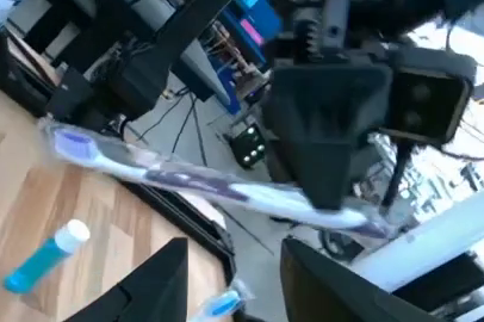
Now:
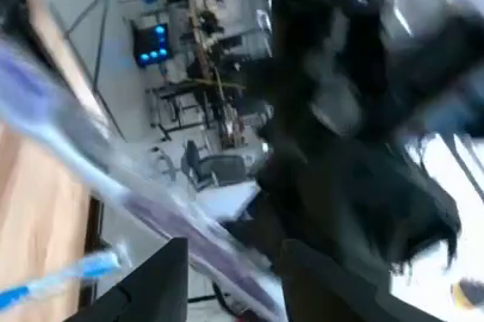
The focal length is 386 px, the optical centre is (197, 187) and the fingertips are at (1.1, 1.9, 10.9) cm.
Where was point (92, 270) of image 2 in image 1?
[219, 308]
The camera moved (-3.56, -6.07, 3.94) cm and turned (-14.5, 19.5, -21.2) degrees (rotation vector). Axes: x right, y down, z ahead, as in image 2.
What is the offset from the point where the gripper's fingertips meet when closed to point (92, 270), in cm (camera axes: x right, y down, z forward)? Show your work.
Match in image 1: (219, 308)
Lens distortion: small
With the camera's turn undone = (219, 308) rotated by (14.5, -19.5, 21.2) degrees = (60, 187)
Shift in y = 187 − 270 = -83 px
Pixels from centre = 187 − 187 = 0 px
Depth = (focal length × move down − pixels from centre × move ahead) / shift = (386 × (-6.07) − 0 × 3.94) / (-83) = (-2343.02 − 0) / (-83) = -2343.02 / (-83) = 28.2 cm
Right of the camera = (x − centre x) × depth / focal length = (92 − 197) × 28.2 / 386 = -7.7 cm
Down from the camera = (y − centre y) × depth / focal length = (270 − 187) × 28.2 / 386 = 6.1 cm
From the fingertips = (right, down, depth) − fingertips = (-7.7, 6.1, 28.2) − (1.1, 1.9, 10.9) = (-8.8, 4.2, 17.3) cm
Would the fingertips close on that exact spot? no
